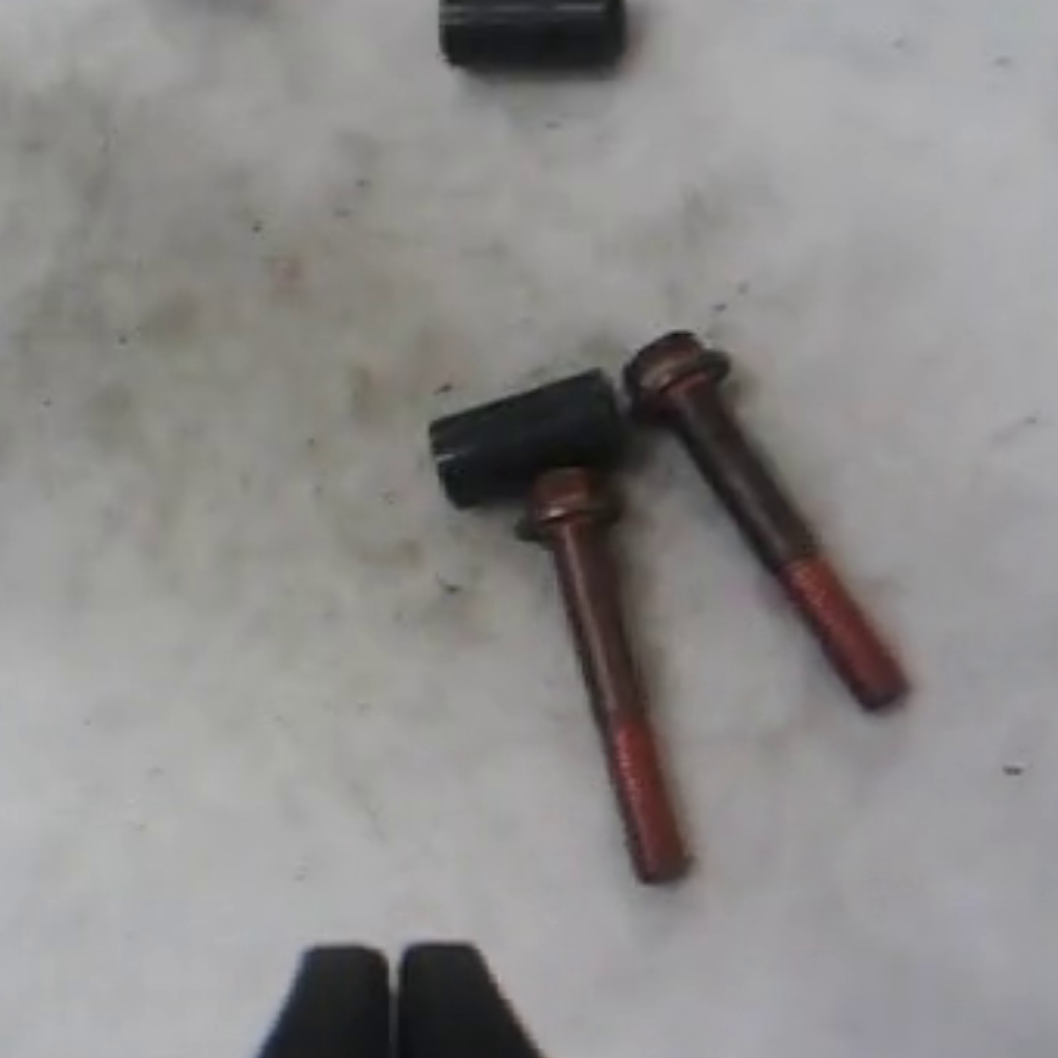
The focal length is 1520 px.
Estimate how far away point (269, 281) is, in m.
0.322
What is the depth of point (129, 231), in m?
0.336
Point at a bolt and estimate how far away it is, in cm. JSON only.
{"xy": [676, 381], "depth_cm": 27.4}
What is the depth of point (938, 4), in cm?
28.8
